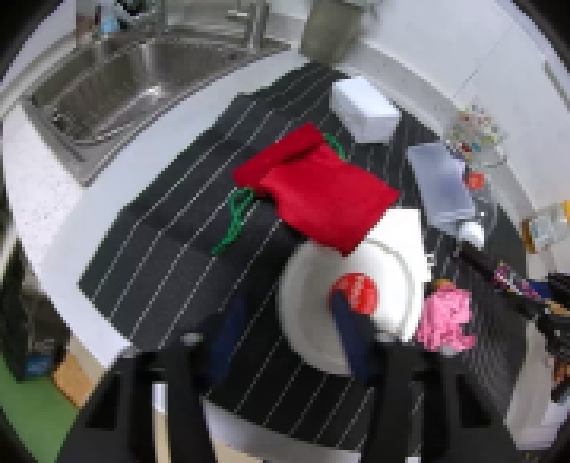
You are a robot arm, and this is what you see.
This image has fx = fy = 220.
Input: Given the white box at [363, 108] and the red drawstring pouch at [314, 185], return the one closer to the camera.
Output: the red drawstring pouch
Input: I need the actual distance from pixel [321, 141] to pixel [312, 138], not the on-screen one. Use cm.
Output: about 1 cm
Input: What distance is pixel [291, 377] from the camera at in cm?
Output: about 12 cm
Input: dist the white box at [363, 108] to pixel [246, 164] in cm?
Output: about 13 cm
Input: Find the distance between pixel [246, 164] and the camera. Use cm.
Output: about 14 cm
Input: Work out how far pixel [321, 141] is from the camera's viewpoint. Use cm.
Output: about 16 cm
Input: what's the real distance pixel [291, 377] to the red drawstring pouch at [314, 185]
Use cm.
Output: about 12 cm
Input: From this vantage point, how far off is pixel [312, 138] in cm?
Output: about 16 cm
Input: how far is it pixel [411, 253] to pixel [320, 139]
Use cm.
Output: about 12 cm
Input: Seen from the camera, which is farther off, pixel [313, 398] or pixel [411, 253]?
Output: pixel [411, 253]
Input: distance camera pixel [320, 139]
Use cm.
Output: about 16 cm
